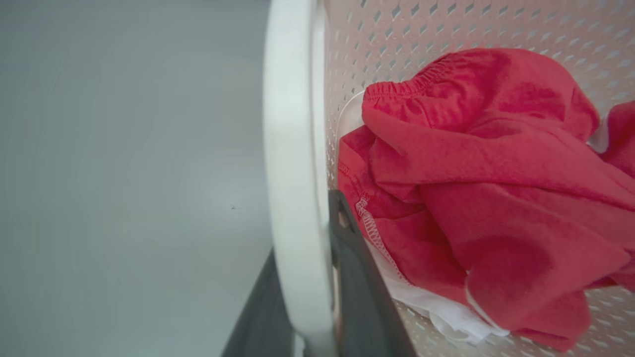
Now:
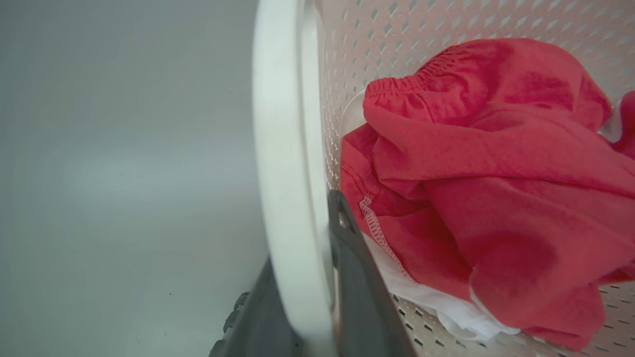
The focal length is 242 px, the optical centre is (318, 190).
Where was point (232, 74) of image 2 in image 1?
[223, 316]
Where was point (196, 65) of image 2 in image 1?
[168, 293]
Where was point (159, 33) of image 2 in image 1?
[119, 233]
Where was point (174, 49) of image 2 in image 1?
[139, 261]
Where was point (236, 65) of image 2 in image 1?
[231, 299]
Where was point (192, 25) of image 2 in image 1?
[170, 223]
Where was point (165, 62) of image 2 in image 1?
[122, 281]
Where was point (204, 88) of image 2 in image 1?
[176, 338]
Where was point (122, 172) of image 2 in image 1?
out of view
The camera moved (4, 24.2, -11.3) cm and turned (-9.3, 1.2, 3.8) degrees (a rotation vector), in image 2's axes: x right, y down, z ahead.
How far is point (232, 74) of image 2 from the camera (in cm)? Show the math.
In image 1: (223, 316)
Lens distortion: small
With the camera's turn undone = (223, 316) rotated by (9.3, -1.2, -3.8) degrees = (231, 276)
Parallax in y = 276 - 74 = 202 px
Pixels from centre = 276 - 190 = 86 px
Depth = (focal length · move down - pixels from centre · move ahead) / parallax = (242 · 24.2 - 86 · (-11.3)) / 202 = (5856.4 - (-971.8)) / 202 = 6828.2 / 202 = 33.8 cm
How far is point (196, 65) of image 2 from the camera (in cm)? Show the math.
In image 1: (168, 293)
Lens distortion: small
With the camera's turn undone = (168, 293) rotated by (9.3, -1.2, -3.8) degrees = (175, 259)
Parallax in y = 259 - 65 = 194 px
Pixels from centre = 259 - 190 = 69 px
Depth = (focal length · move down - pixels from centre · move ahead) / parallax = (242 · 24.2 - 69 · (-11.3)) / 194 = (5856.4 - (-779.7)) / 194 = 6636.1 / 194 = 34.2 cm
